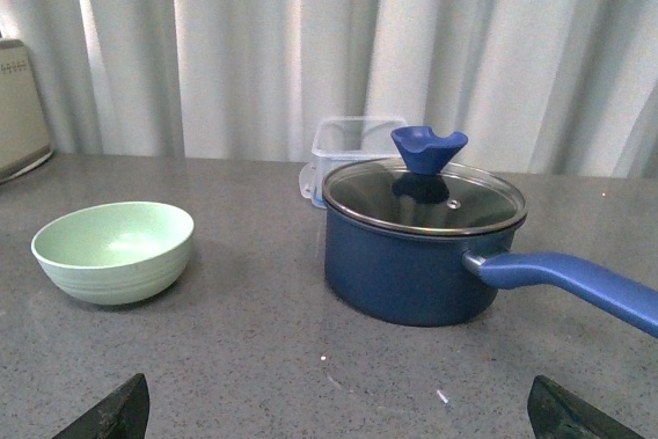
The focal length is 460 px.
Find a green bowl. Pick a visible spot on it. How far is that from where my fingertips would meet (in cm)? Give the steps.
Where the fingertips would meet: at (328, 387), depth ≈ 10.0 cm
Green bowl: at (115, 254), depth ≈ 46.3 cm
Forward = object depth − fingertip depth = 46.3 − 10.0 = 36.3 cm
Right of the fingertips ≈ -18.6 cm
Down from the fingertips ≈ -5.2 cm
Distance = √(forward² + right² + down²) = √(36.3² + (-18.6)² + (-5.2)²) = 41.1 cm
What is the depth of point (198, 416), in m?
0.299
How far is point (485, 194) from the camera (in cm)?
39.4
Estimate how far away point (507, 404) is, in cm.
31.0
